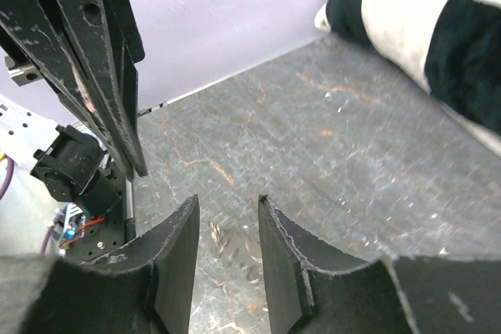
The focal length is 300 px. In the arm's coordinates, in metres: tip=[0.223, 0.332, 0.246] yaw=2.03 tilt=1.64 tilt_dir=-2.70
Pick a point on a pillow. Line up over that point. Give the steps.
Pillow: at (455, 41)
Going straight down, the gripper lands at: (283, 330)
Gap right in the image ≈ 0.247 m
Gap up in the image ≈ 0.257 m
Image right, in the arm's axes = (cos(yaw), sin(yaw)) = (cos(2.03), sin(2.03)) = (-0.443, 0.896)
Image up, in the arm's axes = (-sin(yaw), cos(yaw)) = (-0.896, -0.443)
Move = gap right × image right + gap up × image up = 0.247 × (-0.443, 0.896) + 0.257 × (-0.896, -0.443) = (-0.340, 0.107) m
Target = tip + move = (0.223, 0.332) + (-0.340, 0.107) = (-0.117, 0.439) m
Distance to move = √((-0.340)² + 0.107²) = 0.356 m
Lined up before the move (within 0.02 m)? 0.356 ≥ 0.02, so no
